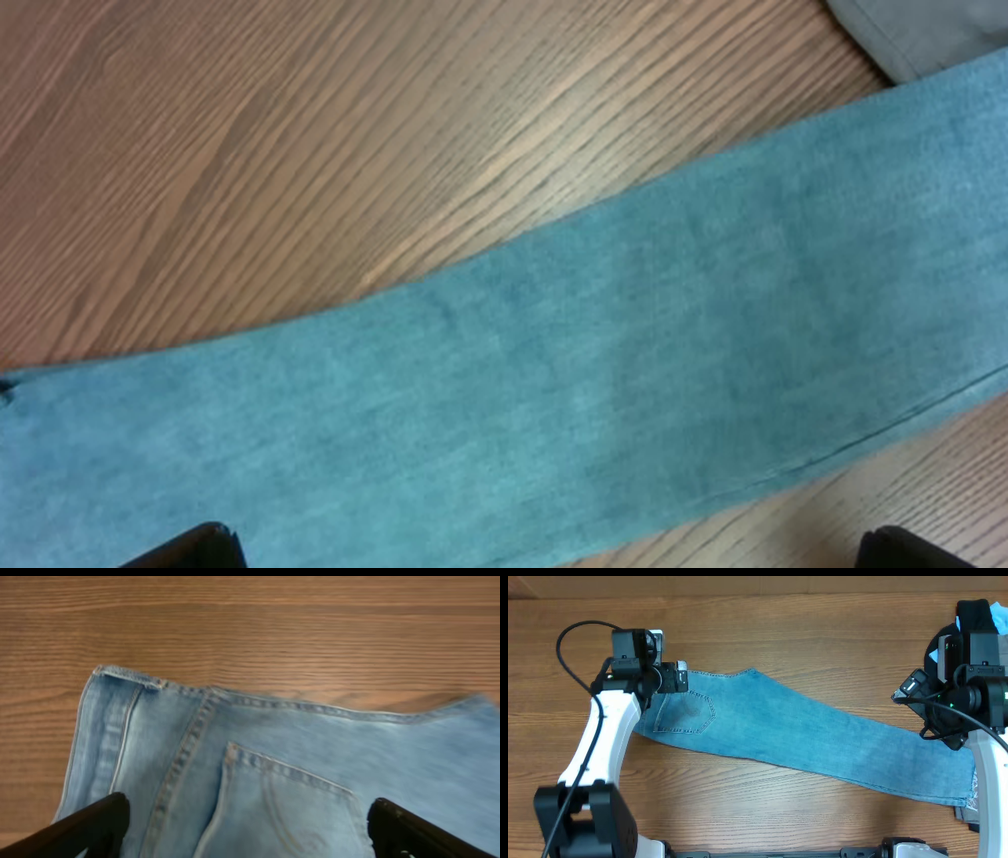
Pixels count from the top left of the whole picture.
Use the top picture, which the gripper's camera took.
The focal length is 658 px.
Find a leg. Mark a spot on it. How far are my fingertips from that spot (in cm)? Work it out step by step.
Where the fingertips would meet: at (546, 561), depth ≈ 9.5 cm
Leg: at (612, 364), depth ≈ 35.6 cm
Forward = object depth - fingertip depth = 35.6 - 9.5 = 26.1 cm
Right of the fingertips ≈ 3.6 cm
Down from the fingertips ≈ -1.1 cm
Distance = sqrt(forward^2 + right^2 + down^2) = sqrt(26.1^2 + 3.6^2 + (-1.1)^2) = 26.4 cm
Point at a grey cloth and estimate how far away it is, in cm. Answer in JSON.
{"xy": [918, 8], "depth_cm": 29.2}
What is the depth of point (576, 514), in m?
0.369
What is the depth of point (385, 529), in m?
0.390
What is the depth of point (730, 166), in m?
0.328
